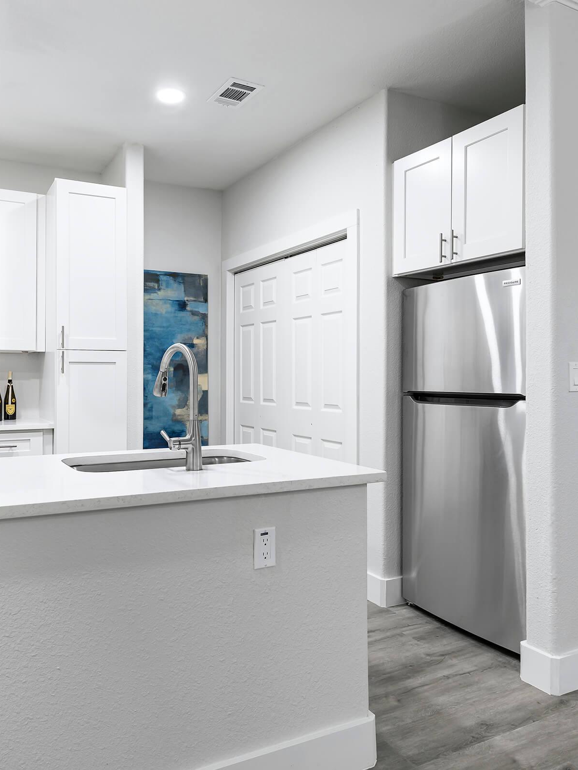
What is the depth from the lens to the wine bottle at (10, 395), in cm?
414.5
